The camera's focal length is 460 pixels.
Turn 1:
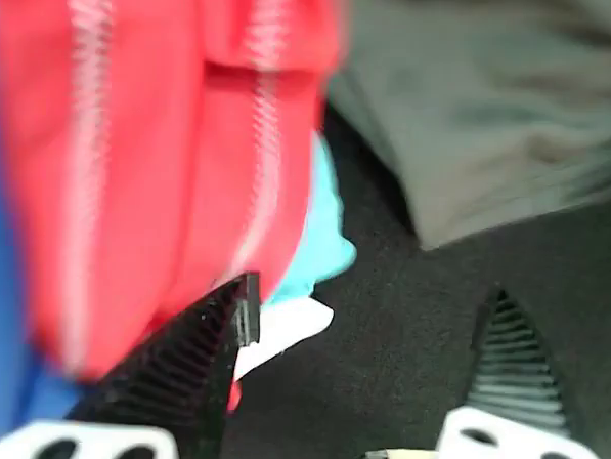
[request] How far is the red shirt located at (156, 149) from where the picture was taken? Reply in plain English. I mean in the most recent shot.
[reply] 13.7 cm, roughly.
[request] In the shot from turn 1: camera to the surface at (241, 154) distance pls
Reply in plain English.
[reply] Roughly 15.1 cm.
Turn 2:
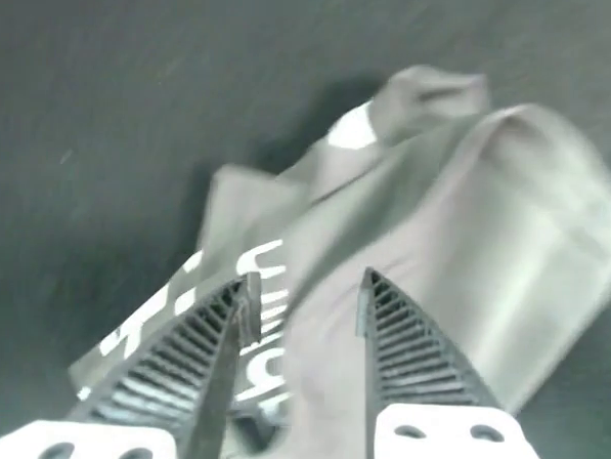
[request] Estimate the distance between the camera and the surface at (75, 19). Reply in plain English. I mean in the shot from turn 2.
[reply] The surface at (75, 19) sits about 23.8 cm away.
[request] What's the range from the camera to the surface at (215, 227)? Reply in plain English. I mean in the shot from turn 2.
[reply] Somewhere near 21.7 cm.
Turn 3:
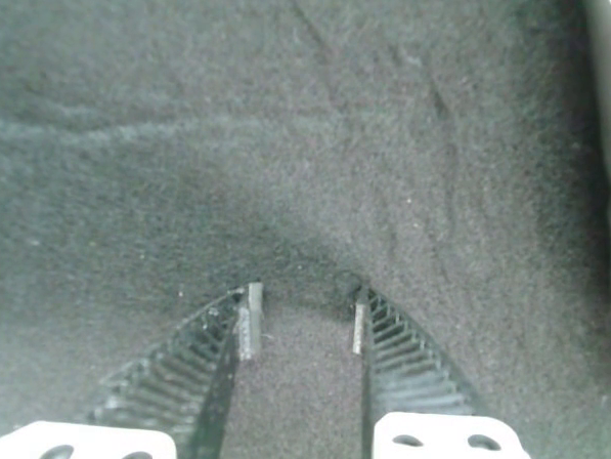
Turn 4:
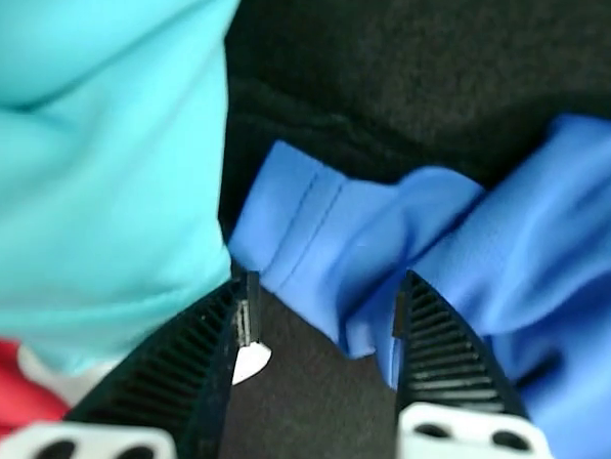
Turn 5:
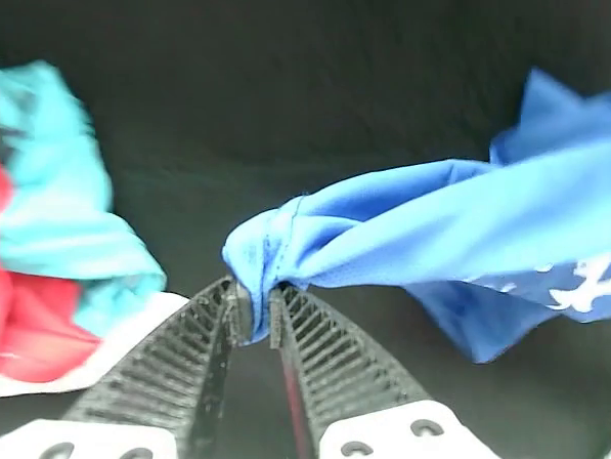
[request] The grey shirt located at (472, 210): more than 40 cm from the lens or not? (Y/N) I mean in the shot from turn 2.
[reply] N
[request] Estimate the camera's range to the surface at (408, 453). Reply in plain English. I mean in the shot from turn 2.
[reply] Somewhere near 7.2 cm.
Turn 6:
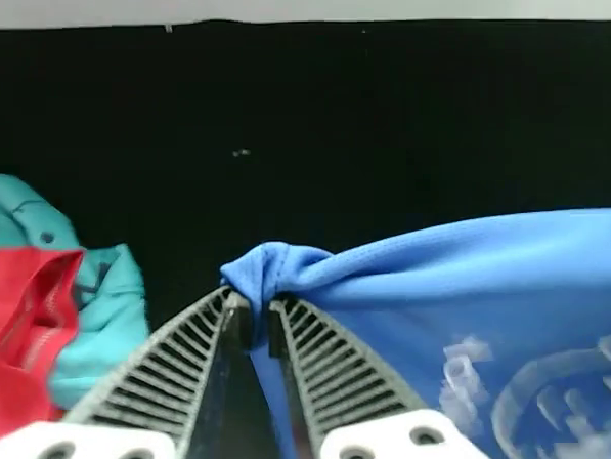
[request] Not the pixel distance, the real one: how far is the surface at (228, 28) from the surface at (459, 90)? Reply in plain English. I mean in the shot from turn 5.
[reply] It's about 16.5 cm.
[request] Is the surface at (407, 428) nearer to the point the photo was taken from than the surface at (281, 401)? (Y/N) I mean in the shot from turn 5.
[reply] Y
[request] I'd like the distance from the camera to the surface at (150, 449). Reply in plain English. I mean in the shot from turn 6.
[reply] Its depth is about 7.1 cm.
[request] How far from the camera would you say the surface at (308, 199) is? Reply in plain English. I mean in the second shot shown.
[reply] 21.0 cm, roughly.
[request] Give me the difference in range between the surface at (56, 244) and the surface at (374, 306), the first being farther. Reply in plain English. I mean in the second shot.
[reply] Looks like 11.9 cm.
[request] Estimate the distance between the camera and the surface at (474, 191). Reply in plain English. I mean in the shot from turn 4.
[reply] 14.1 cm from the camera.
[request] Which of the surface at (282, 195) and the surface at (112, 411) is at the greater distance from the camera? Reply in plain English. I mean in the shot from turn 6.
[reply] The farther one is the surface at (282, 195).
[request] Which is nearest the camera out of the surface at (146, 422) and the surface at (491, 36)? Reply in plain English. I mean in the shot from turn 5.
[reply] That's the surface at (146, 422).
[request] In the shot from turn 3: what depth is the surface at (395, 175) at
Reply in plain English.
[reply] Roughly 16.4 cm from the viewpoint.
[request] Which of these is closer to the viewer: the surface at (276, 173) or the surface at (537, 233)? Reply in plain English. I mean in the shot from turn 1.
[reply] the surface at (276, 173)
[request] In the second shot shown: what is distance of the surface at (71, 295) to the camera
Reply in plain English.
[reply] I'd say 23.2 cm.
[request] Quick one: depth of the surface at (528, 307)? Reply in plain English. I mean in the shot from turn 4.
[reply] It's roughly 14.5 cm from the lens.
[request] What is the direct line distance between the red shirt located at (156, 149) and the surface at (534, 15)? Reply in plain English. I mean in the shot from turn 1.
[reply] roughly 12.8 cm
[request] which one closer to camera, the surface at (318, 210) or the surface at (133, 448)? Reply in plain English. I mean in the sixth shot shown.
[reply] Going with the surface at (133, 448).
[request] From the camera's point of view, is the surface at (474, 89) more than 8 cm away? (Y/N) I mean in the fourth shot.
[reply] Y
